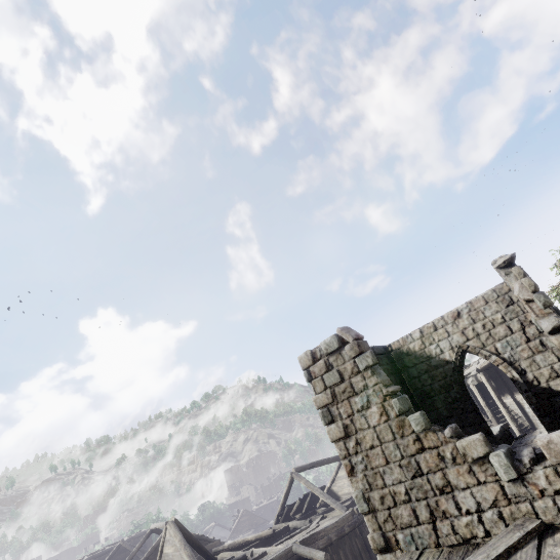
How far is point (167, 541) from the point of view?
1917 cm

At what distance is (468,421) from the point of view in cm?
1167

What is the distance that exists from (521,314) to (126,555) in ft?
152

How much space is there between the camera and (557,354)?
10.3 m

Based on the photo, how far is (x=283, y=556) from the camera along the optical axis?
17114 millimetres

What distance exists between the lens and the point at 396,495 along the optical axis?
7.68m

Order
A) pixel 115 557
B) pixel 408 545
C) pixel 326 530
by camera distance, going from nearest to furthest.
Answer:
pixel 408 545, pixel 326 530, pixel 115 557

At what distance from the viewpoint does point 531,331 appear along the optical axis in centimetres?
1077

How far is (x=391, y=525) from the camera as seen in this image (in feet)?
25.2

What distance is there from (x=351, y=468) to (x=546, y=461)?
164 inches

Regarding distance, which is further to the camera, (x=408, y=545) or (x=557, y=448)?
(x=408, y=545)

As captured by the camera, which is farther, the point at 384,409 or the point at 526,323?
the point at 526,323

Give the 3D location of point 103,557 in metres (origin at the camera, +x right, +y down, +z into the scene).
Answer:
(-20.47, 32.32, 39.52)

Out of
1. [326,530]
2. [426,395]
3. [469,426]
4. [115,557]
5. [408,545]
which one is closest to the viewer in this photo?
[408,545]

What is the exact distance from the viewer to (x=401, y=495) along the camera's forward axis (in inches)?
300

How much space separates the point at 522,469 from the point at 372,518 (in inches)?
142

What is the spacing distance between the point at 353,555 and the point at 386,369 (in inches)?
537

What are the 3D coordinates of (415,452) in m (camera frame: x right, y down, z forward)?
(3.09, 3.93, 7.51)

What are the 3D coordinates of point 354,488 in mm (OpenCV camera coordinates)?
(1881, 5238, 8356)

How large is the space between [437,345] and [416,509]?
6569 millimetres

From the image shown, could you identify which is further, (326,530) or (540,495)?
(326,530)

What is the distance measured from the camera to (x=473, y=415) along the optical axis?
11544 mm

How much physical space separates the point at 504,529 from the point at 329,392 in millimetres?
4323
